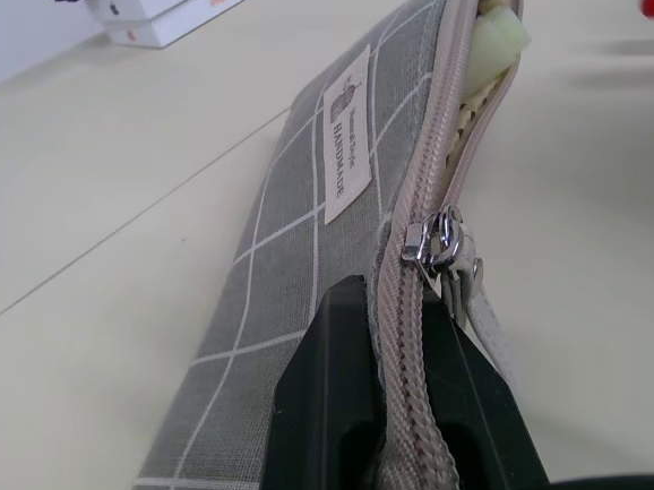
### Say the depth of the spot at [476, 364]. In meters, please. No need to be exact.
0.06 metres

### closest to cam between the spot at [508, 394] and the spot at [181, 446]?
the spot at [508, 394]

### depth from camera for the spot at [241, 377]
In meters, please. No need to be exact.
0.13 metres

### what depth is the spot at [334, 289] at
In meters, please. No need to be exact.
0.08 metres

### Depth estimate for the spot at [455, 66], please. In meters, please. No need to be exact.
0.10 metres

